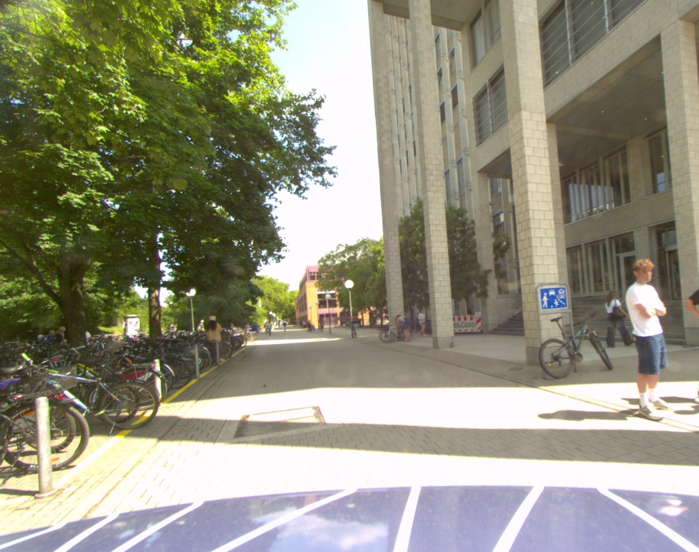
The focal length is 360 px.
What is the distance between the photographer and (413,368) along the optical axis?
31.0 ft

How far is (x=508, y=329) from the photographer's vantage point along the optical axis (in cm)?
1735

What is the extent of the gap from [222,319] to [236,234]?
135ft

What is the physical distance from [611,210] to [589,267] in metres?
3.35

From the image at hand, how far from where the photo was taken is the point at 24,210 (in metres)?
8.65

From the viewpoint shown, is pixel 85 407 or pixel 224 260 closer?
pixel 85 407

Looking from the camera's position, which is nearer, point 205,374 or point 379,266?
point 205,374

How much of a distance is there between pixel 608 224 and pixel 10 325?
39.7 meters

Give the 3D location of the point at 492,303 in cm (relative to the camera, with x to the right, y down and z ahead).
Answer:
(792, 148, 1863)

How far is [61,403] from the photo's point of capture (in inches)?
158

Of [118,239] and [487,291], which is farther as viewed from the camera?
[487,291]

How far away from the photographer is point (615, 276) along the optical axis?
54.3 ft

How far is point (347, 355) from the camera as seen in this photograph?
14.4 m

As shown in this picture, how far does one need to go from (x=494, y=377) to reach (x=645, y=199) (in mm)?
13973

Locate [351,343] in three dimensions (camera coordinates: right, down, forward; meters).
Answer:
(0.31, 3.92, 20.85)

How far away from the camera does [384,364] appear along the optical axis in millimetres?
10764

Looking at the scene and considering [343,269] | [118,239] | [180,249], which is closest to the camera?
[118,239]

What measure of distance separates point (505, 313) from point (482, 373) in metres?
12.3

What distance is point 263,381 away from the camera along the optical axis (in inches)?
366

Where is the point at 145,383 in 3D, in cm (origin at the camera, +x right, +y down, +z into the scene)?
(-326, 181, 663)

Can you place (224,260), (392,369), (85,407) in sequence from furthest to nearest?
(224,260)
(392,369)
(85,407)

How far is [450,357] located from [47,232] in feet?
32.0

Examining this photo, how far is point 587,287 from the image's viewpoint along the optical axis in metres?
18.0
